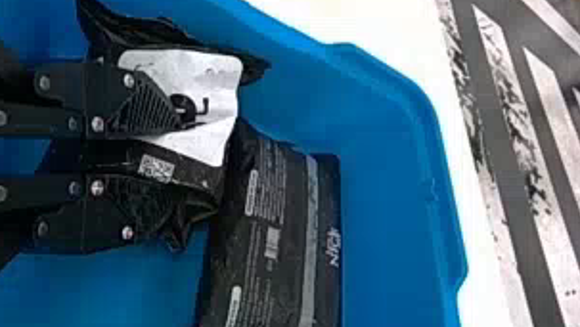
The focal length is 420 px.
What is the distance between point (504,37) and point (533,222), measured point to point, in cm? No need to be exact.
about 155 cm
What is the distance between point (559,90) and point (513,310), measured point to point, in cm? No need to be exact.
about 233 cm
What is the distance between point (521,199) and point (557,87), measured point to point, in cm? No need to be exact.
about 169 cm
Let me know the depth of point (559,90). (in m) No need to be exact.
about 3.22 m
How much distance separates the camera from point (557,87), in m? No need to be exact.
about 3.22 m
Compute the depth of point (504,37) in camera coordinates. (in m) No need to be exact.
about 2.94 m
